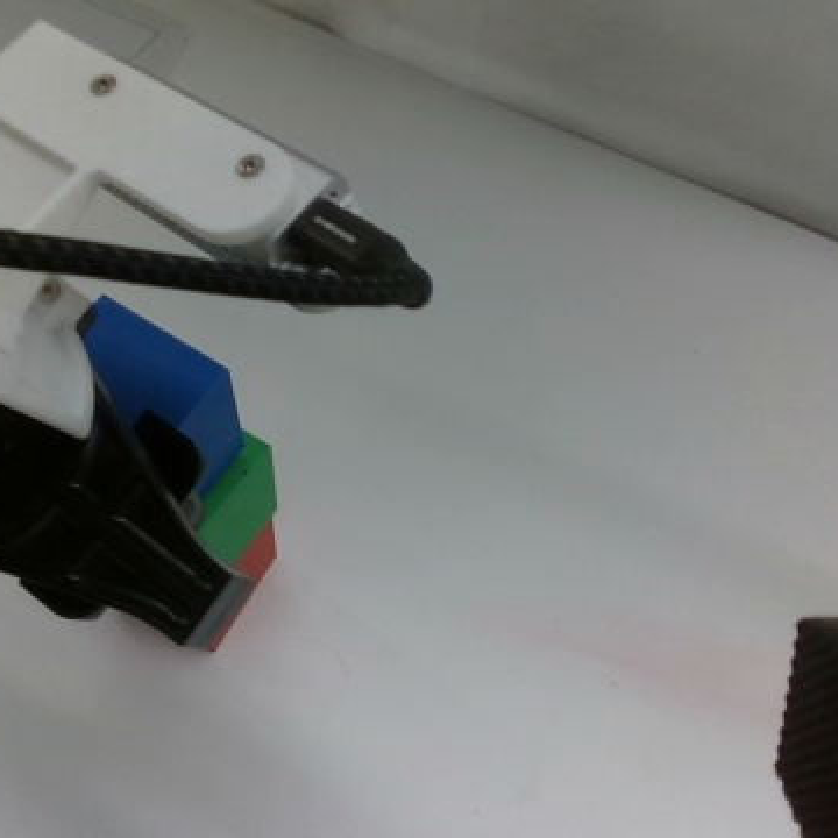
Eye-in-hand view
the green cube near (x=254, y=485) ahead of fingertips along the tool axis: 25.4 cm
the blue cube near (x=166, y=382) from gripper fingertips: 22.3 cm
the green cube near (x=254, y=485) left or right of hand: left
